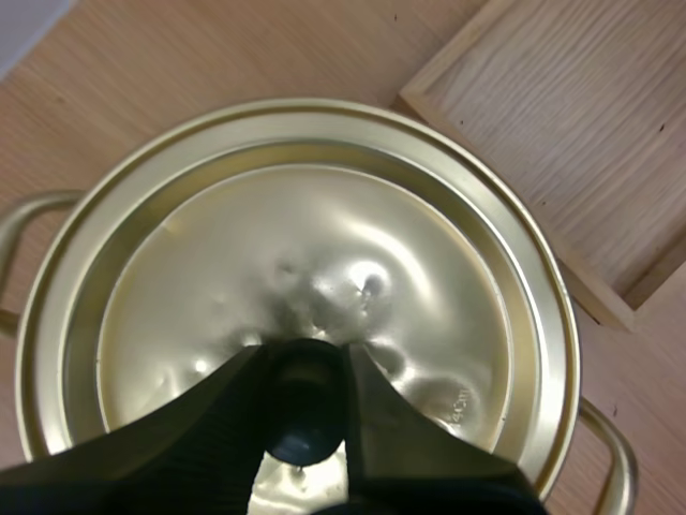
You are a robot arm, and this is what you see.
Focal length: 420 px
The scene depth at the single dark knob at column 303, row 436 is 11 cm.
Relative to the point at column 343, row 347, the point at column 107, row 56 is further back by 6 cm.
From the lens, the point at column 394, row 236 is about 14 cm away.
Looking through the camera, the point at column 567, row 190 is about 21 cm away.
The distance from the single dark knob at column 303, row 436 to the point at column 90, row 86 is 20 cm.
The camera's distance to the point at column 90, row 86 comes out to 20 cm.
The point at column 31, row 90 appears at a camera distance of 20 cm.
